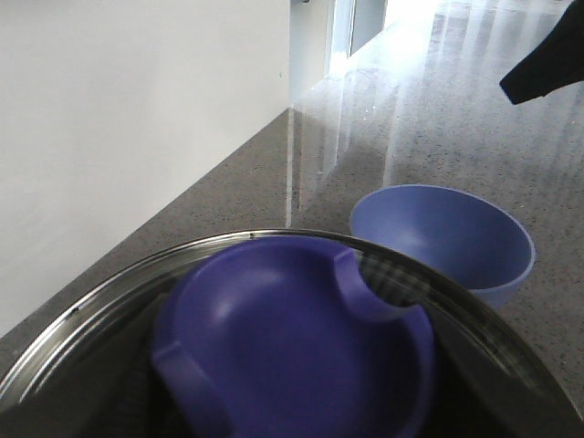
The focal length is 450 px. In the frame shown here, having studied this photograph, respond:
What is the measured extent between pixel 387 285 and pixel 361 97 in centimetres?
66.7

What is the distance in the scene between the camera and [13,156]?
33.0 centimetres

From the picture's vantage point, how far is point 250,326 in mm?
108

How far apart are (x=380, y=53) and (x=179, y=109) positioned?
2.266 ft

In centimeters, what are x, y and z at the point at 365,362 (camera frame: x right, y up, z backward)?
(1.7, -3.7, -10.3)

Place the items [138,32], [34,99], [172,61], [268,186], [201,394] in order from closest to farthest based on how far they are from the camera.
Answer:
1. [201,394]
2. [34,99]
3. [138,32]
4. [172,61]
5. [268,186]

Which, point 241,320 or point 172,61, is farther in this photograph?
point 172,61

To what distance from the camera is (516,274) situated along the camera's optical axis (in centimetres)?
36.0

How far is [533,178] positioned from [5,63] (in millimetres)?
570

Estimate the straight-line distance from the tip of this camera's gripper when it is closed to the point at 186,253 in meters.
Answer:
0.08

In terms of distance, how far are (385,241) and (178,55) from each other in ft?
0.95

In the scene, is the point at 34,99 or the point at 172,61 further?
the point at 172,61

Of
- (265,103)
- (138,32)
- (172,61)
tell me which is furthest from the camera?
(265,103)

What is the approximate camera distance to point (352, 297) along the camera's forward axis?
11.2 centimetres

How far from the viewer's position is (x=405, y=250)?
0.43m

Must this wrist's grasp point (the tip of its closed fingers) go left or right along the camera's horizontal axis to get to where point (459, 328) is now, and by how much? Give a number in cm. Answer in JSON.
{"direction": "right", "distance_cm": 3.6}

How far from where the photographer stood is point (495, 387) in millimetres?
81

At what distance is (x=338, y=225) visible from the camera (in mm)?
485

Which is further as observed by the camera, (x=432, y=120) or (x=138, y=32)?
(x=432, y=120)

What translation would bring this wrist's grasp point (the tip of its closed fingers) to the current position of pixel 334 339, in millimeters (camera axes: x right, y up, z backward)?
(10, 0, 9)

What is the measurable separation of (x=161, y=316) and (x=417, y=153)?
57.2cm

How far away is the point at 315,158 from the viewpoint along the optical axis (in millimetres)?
612

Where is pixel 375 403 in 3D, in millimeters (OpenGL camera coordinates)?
(18, -43, -96)

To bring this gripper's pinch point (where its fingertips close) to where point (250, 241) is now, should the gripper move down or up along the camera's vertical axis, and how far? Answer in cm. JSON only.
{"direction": "up", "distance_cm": 2.2}

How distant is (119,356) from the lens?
88mm

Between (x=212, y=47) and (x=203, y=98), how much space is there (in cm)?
5.9

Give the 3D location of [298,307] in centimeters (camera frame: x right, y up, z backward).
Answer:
(0.2, -2.7, -11.2)
